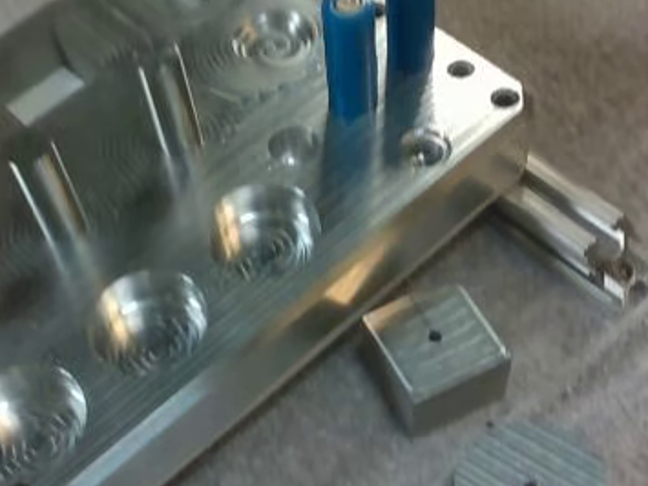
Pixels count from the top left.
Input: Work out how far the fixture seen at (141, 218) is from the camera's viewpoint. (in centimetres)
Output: About 39.7 cm
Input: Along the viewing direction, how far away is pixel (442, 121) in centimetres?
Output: About 41.1 cm
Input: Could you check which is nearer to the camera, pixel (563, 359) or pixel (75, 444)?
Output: Pixel (75, 444)
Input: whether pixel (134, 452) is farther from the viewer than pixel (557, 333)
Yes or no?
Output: No
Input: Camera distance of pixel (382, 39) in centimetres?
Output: About 43.8 cm
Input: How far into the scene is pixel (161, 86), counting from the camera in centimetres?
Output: About 38.7 cm
